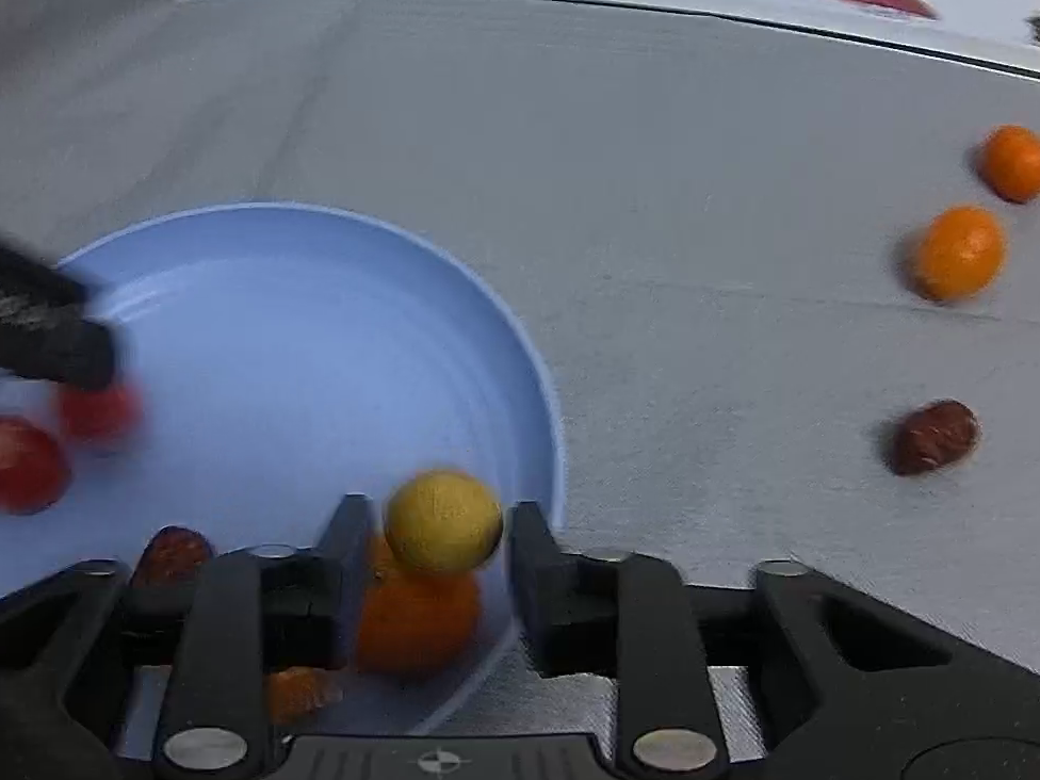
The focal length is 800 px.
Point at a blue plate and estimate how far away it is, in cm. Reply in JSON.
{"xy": [304, 354], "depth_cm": 25.3}
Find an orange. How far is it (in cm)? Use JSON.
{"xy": [956, 258], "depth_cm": 25.7}
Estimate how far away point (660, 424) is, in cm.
24.1
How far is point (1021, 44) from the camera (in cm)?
39.0
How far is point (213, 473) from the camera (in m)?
0.23
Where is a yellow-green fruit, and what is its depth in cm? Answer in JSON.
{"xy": [440, 518], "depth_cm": 13.2}
